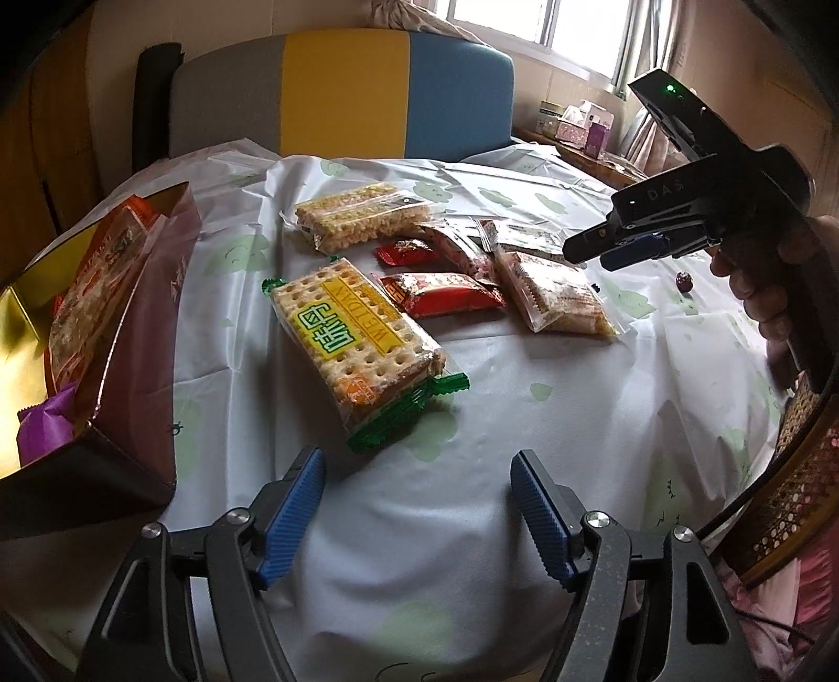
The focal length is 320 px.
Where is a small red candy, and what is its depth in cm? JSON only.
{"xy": [408, 251], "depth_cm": 20.1}
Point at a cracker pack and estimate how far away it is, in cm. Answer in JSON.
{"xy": [357, 336], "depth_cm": 13.2}
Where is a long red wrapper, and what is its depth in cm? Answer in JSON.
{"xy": [441, 295], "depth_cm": 16.4}
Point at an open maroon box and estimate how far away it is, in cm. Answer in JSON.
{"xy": [142, 326], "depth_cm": 9.9}
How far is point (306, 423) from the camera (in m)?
0.12
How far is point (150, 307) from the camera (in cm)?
10.9
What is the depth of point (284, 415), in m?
0.13
